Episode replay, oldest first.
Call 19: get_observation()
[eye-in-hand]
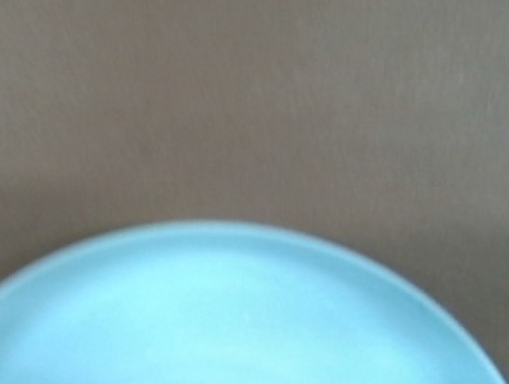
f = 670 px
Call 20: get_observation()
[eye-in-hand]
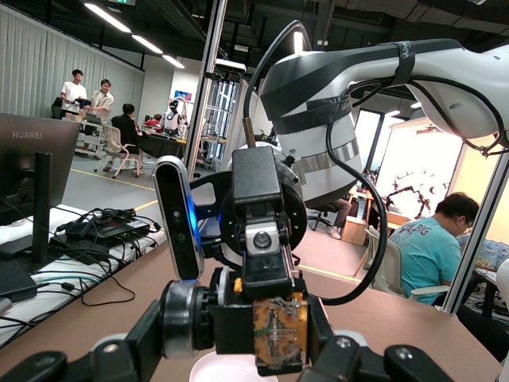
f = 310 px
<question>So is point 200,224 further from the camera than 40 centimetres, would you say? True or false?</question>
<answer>false</answer>
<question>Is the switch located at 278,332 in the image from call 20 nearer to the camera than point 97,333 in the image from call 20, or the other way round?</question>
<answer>the switch located at 278,332 in the image from call 20</answer>
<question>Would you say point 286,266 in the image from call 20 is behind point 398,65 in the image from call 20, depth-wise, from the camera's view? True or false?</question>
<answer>false</answer>
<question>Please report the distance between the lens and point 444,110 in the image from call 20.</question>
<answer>~37.9 centimetres</answer>
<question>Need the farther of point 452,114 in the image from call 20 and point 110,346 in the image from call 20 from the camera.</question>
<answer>point 452,114 in the image from call 20</answer>
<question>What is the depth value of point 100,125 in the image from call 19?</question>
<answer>~18.1 centimetres</answer>
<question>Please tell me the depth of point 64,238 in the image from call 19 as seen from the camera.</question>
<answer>~18.1 centimetres</answer>
